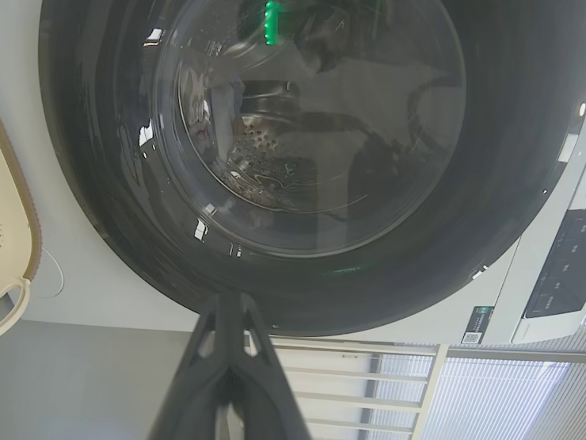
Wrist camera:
how about the surface at (117, 95), is it farther than 70 centimetres from the camera

no

What is the depth value of the surface at (430, 179)?

38.8 centimetres

Based on this photo, what's the distance between the surface at (184, 166) and the surface at (117, 95)?

10.0 centimetres

How far does the camera sit from the surface at (55, 233)?

45.0 centimetres

